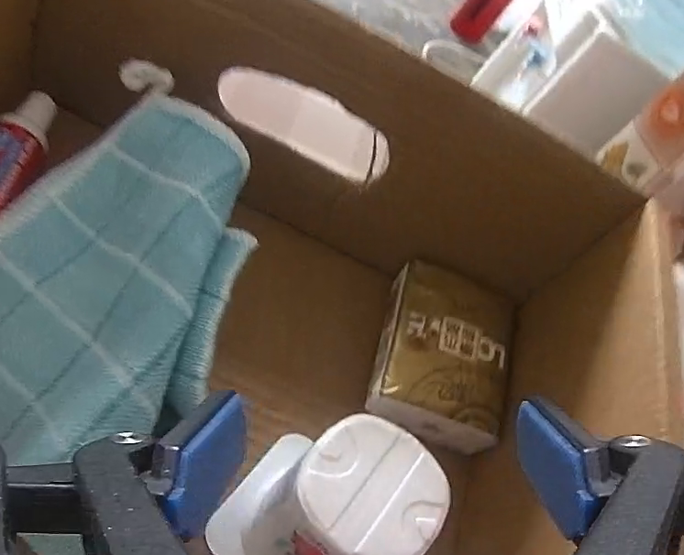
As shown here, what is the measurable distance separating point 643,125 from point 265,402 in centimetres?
64.2

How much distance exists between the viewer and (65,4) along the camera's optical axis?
0.818 feet

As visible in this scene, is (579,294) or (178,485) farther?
(579,294)

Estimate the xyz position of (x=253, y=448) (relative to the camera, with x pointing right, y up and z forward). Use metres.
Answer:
(-0.033, -0.063, 0.249)

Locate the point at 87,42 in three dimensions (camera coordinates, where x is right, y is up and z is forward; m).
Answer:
(-0.107, 0.096, 0.260)

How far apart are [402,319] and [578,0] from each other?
2.584 feet

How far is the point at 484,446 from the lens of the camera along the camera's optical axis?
27.0cm

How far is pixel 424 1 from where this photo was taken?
1339mm

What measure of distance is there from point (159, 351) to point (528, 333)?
15.9cm

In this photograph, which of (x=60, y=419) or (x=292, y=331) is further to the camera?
(x=292, y=331)

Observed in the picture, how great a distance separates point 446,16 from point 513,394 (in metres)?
1.228

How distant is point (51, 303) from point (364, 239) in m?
0.146

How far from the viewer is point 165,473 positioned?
98 millimetres

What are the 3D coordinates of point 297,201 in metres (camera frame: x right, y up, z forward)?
(-0.020, 0.033, 0.301)

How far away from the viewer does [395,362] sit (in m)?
0.267

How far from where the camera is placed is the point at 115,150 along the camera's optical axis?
0.226m

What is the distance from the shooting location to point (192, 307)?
218 millimetres

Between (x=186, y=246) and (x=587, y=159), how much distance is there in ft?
0.495

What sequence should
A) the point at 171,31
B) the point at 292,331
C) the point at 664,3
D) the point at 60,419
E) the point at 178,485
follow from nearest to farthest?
the point at 178,485
the point at 60,419
the point at 171,31
the point at 292,331
the point at 664,3

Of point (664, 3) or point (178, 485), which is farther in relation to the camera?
point (664, 3)

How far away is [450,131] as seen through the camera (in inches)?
10.13

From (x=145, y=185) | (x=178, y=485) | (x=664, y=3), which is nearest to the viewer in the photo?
(x=178, y=485)

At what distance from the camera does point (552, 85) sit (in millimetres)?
891
